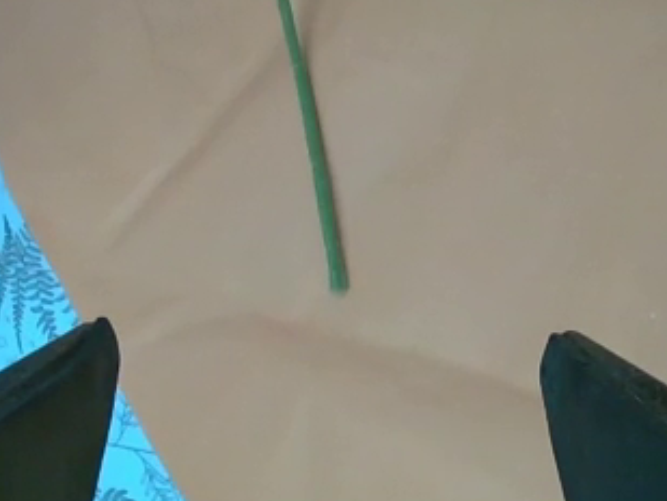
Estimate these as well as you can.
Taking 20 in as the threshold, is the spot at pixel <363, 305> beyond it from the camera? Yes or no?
no
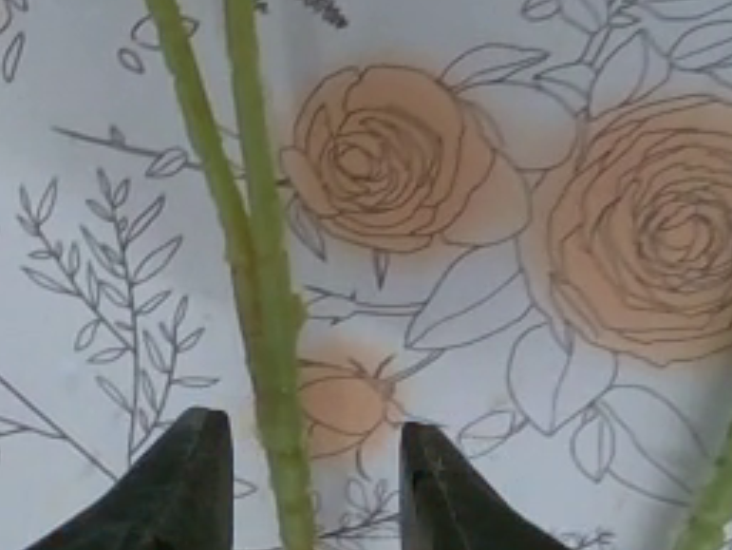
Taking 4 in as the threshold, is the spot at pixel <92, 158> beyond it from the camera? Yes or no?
yes
